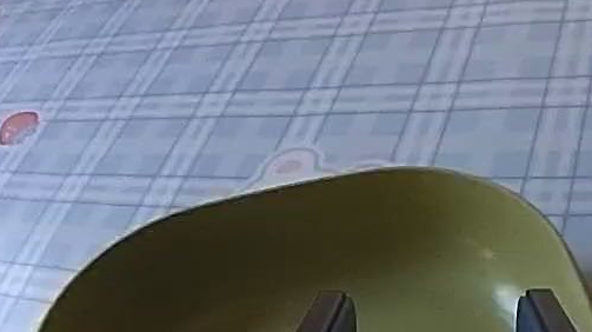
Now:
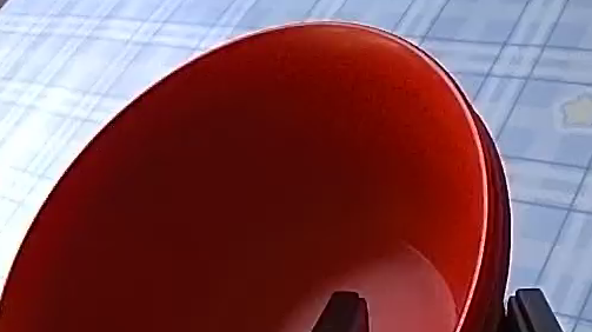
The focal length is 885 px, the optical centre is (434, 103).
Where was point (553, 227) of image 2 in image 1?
out of view
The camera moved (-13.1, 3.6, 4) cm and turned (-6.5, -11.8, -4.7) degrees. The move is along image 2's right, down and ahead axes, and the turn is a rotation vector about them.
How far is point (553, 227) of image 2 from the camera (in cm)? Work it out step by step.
In image 1: out of view, so can't triangulate
Estimated depth ~ 25.8 cm
